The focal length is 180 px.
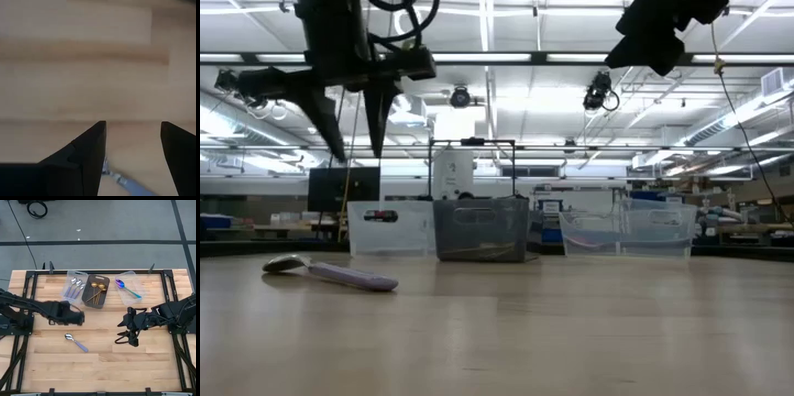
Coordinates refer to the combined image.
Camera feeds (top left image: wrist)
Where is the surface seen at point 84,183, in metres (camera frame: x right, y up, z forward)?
(-0.004, -0.030, 0.062)

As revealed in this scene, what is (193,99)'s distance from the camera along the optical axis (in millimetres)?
218

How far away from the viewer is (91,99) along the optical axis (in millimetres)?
216

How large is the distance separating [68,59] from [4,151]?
132mm

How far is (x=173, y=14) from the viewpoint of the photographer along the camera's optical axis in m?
0.207

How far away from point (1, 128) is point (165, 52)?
216 millimetres

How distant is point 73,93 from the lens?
0.704 feet

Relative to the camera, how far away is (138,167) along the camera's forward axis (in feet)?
0.743

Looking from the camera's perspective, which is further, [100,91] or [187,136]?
[100,91]

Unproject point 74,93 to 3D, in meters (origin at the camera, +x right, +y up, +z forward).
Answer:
(-0.027, 0.005, 0.214)

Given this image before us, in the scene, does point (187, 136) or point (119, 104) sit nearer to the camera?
point (187, 136)

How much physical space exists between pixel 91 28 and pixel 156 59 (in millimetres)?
87

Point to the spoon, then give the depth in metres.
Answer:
[120, 180], 0.224 metres

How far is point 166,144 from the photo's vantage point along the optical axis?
0.091m

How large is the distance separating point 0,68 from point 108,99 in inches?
4.94

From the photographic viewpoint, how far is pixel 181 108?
8.63 inches

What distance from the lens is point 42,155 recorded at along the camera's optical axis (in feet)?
0.727
